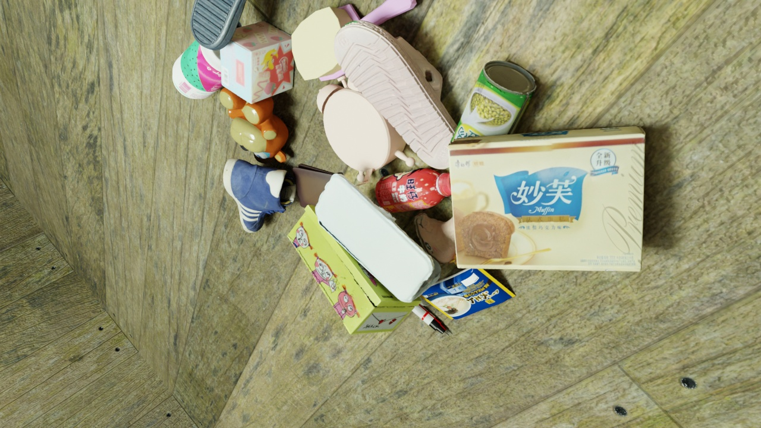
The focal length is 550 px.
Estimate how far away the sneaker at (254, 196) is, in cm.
108.5
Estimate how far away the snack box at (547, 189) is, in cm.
62.5
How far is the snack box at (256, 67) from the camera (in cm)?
89.2
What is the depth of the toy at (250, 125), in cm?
97.2
